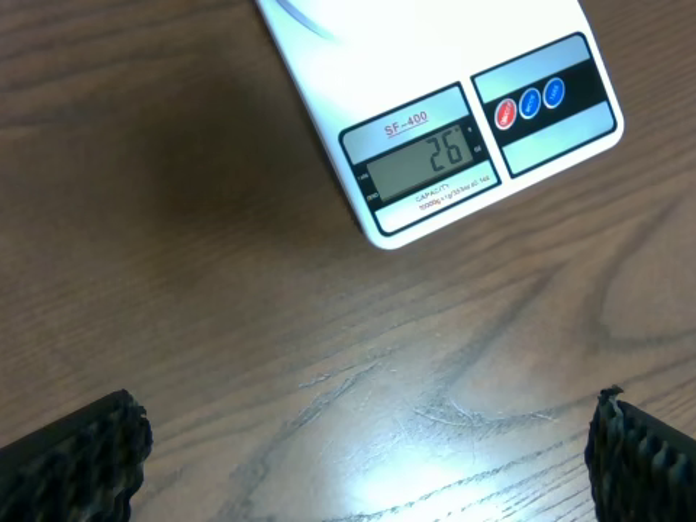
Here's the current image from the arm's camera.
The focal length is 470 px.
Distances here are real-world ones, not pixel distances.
pixel column 202, row 51 to pixel column 299, row 209 dist	95 millimetres
measured depth of pixel column 205, row 28	245 millimetres
pixel column 39, row 463 distance from pixel column 205, row 28	232 millimetres
pixel column 202, row 51 z-depth	245 millimetres
depth at pixel column 184, row 164	240 millimetres
pixel column 308, row 424 depth value	236 millimetres
